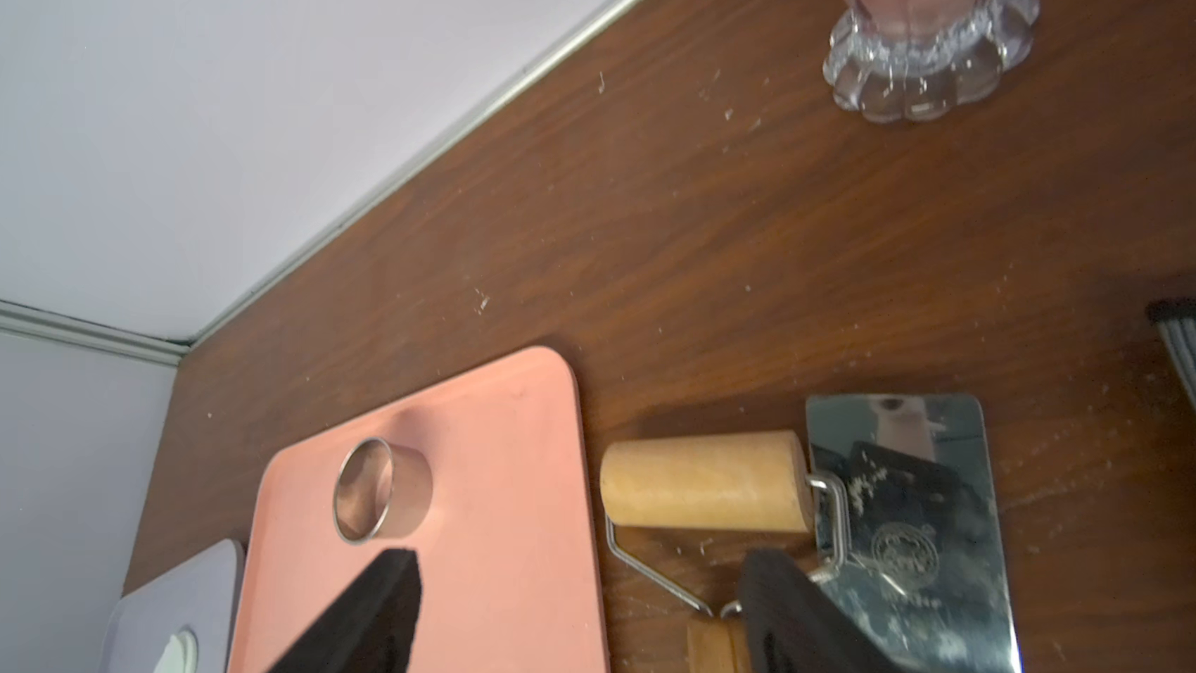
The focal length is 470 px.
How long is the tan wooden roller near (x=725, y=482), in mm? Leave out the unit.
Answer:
99
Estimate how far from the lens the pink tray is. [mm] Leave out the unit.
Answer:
288
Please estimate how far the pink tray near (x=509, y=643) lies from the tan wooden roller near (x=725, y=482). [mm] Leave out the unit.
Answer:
170
